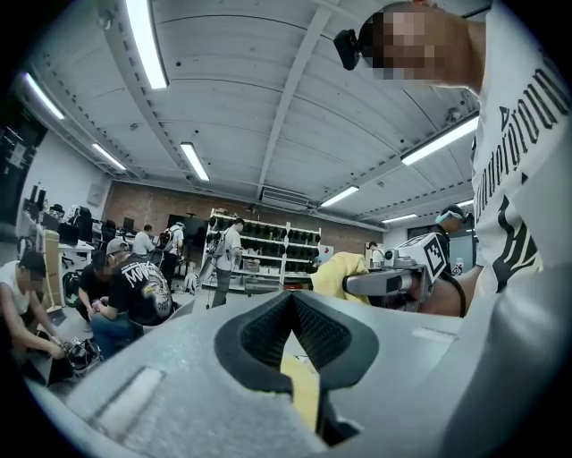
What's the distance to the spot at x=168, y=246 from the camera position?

2.08 metres

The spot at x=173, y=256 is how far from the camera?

2.16 metres

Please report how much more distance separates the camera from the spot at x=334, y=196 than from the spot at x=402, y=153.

1.45 metres

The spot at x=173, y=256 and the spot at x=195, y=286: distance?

0.82 metres

